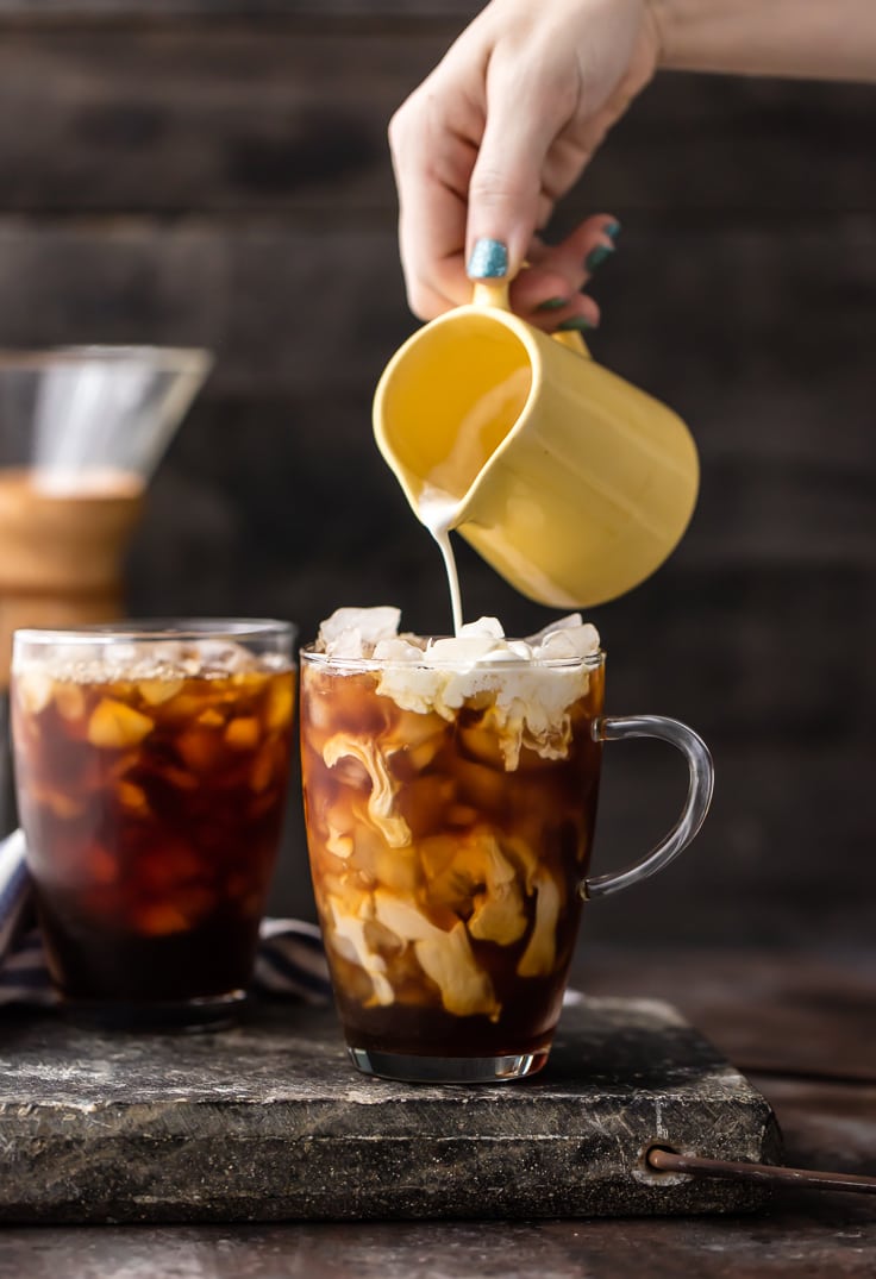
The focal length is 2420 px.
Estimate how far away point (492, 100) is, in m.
0.737
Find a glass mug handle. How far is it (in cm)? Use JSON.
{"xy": [690, 802], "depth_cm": 66.8}
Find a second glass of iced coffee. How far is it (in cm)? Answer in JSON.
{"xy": [460, 835], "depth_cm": 64.3}
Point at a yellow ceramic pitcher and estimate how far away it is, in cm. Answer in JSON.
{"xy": [537, 452], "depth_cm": 66.8}
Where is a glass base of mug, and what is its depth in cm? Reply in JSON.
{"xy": [446, 1066], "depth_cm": 65.3}
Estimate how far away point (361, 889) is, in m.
0.655
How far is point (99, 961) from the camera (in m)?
0.713
